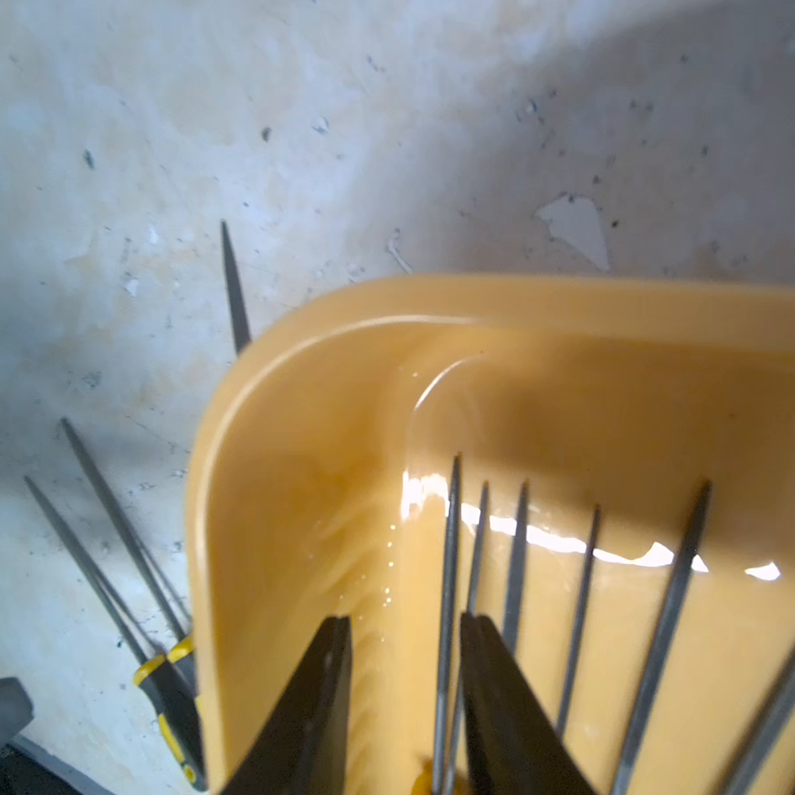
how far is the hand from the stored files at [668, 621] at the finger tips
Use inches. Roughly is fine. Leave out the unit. 3
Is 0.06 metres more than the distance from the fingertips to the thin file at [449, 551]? Yes
